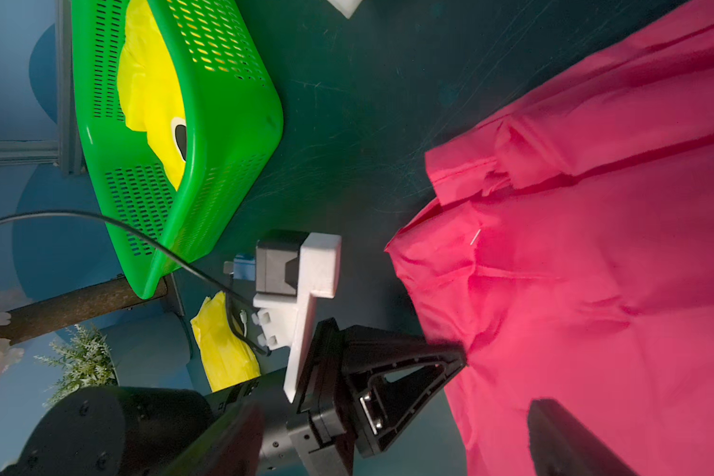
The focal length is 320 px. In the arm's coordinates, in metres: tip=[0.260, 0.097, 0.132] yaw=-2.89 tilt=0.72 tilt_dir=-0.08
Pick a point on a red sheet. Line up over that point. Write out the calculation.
Red sheet: pixel (622, 251)
Where the gripper would land: (516, 306)
Error right in the image ≈ 0.043 m
Error up in the image ≈ 0.038 m
Image right, in the arm's axes = (cos(yaw), sin(yaw)) = (cos(-2.89), sin(-2.89)) = (-0.969, -0.249)
Image up, in the arm's axes = (-sin(yaw), cos(yaw)) = (0.249, -0.969)
Move = error right × image right + error up × image up = 0.043 × (-0.969, -0.249) + 0.038 × (0.249, -0.969) = (-0.032, -0.048) m
New position = tip + move = (0.260, 0.097) + (-0.032, -0.048) = (0.228, 0.049) m
Distance to move = √((-0.032)² + (-0.048)²) = 0.058 m
Already lined up (within 0.02 m)? 0.058 ≥ 0.02, so no
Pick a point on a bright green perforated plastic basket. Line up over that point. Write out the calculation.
Bright green perforated plastic basket: pixel (233, 108)
Where the gripper would land: (516, 306)
Error right in the image ≈ -0.210 m
Error up in the image ≈ 0.110 m
Image right, in the arm's axes = (cos(yaw), sin(yaw)) = (cos(-2.89), sin(-2.89)) = (-0.969, -0.249)
Image up, in the arm's axes = (-sin(yaw), cos(yaw)) = (0.249, -0.969)
Move = error right × image right + error up × image up = -0.210 × (-0.969, -0.249) + 0.110 × (0.249, -0.969) = (0.231, -0.054) m
New position = tip + move = (0.260, 0.097) + (0.231, -0.054) = (0.491, 0.043) m
Distance to move = √(0.231² + (-0.054)²) = 0.237 m
Already lined up (within 0.02 m)? 0.237 ≥ 0.02, so no
